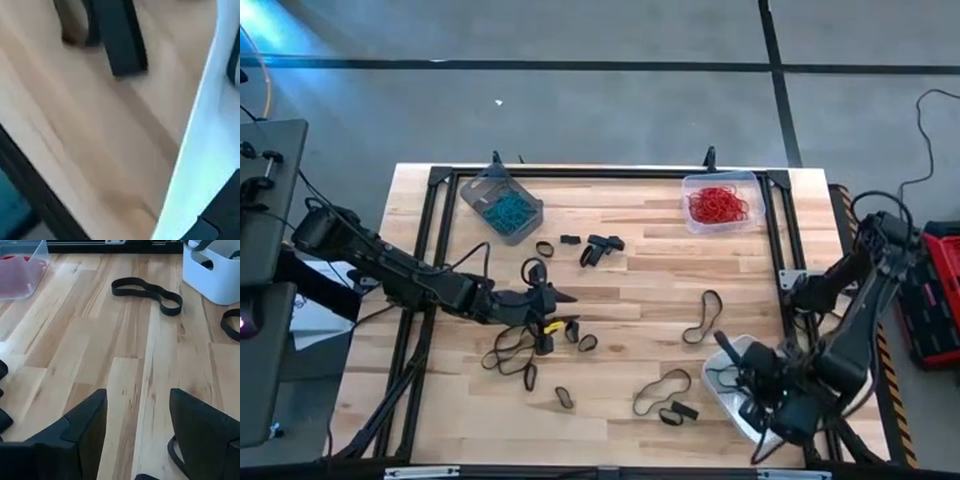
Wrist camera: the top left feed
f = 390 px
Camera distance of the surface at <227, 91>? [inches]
9.2 inches.

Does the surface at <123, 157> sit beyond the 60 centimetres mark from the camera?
No.

